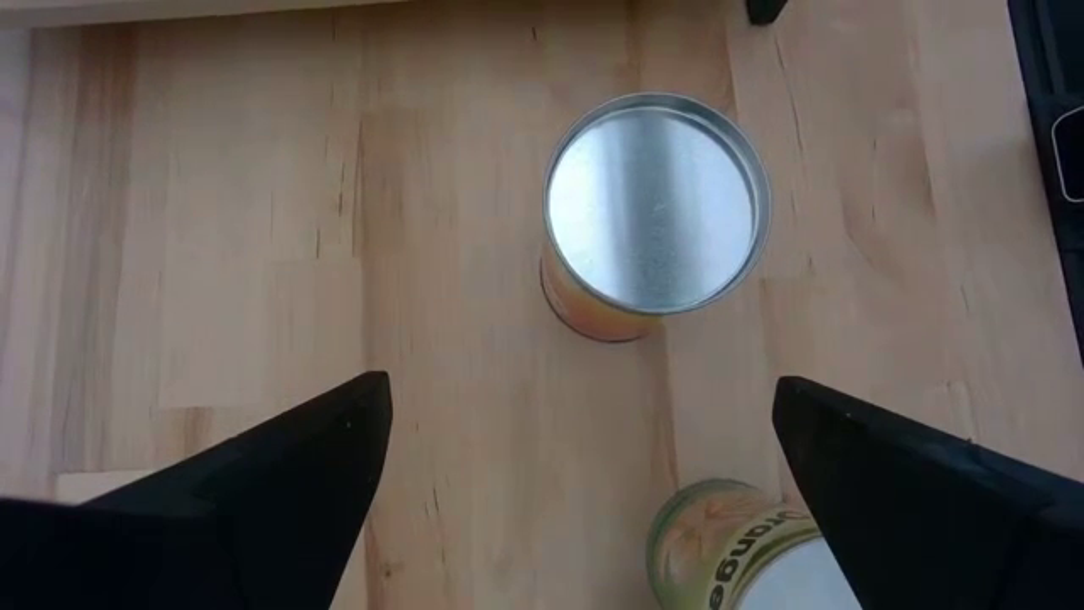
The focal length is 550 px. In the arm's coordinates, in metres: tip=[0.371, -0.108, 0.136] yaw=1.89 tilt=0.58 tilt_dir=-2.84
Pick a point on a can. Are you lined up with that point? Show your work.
Can: at (656, 183)
Going straight down, the gripper lands at: (565, 426)
Gap right in the image ≈ 0.024 m
Gap up in the image ≈ 0.068 m
Image right, in the arm's axes = (cos(yaw), sin(yaw)) = (cos(1.89), sin(1.89)) = (-0.314, 0.949)
Image up, in the arm's axes = (-sin(yaw), cos(yaw)) = (-0.949, -0.314)
Move = gap right × image right + gap up × image up = 0.024 × (-0.314, 0.949) + 0.068 × (-0.949, -0.314) = (-0.072, 0.001) m
Goal = tip + move = (0.371, -0.108) + (-0.072, 0.001) = (0.299, -0.107) m
Distance to move = √((-0.072)² + 0.001²) = 0.072 m
Lined up (within 0.02 m)? 0.072 ≥ 0.02, so no
